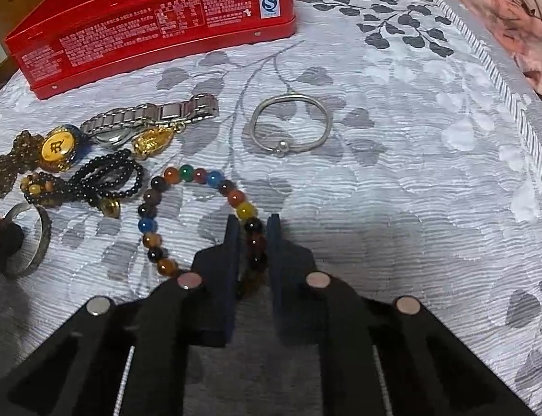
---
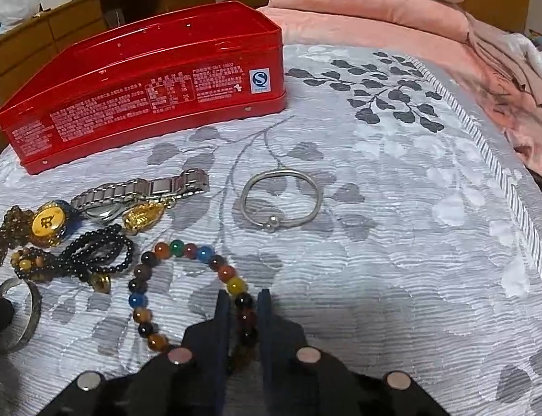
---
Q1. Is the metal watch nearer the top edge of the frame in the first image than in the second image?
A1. yes

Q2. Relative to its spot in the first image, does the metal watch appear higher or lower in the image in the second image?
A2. lower

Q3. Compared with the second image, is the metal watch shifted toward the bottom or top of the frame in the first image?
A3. top

